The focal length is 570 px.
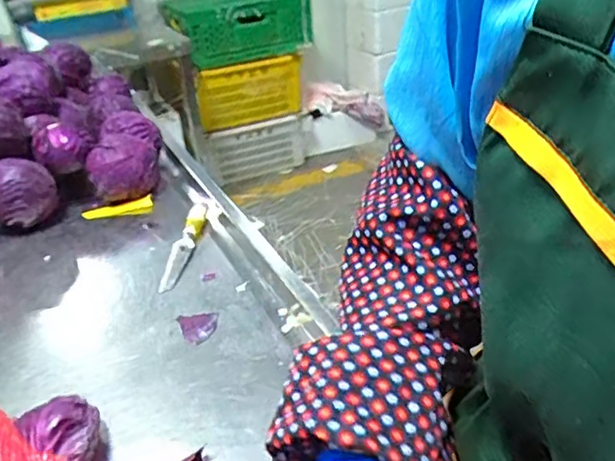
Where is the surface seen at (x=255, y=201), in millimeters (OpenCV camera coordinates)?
(-249, -140, 2704)

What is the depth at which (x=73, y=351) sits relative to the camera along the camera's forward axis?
0.654 m

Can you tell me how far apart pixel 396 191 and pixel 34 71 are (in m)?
0.933

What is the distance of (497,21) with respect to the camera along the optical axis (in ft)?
0.792

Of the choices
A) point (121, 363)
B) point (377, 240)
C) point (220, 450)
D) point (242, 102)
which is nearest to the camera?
point (377, 240)

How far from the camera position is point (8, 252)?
879mm

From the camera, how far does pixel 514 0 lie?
0.233 meters

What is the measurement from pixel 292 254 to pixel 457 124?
205.3cm

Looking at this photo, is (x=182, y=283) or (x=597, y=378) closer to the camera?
(x=597, y=378)

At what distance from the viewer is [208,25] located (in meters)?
2.664

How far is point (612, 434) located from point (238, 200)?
252.7cm

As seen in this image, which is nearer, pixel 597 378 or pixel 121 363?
pixel 597 378

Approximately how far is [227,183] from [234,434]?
2.317m

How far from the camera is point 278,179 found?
295.3 centimetres

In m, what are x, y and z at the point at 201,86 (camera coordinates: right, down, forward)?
(-0.503, -0.680, 2.673)

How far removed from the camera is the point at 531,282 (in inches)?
9.89

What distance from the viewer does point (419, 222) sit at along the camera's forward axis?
0.340m

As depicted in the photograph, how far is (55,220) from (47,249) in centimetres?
9.8

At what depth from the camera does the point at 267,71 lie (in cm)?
284.0

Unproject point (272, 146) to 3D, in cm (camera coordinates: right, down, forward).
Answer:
(-18.3, -44.1, 294.9)

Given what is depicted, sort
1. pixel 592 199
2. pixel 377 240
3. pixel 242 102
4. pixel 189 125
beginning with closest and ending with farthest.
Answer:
pixel 592 199 → pixel 377 240 → pixel 189 125 → pixel 242 102

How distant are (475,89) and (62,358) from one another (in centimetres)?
56.0

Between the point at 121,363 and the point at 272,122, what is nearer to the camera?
the point at 121,363
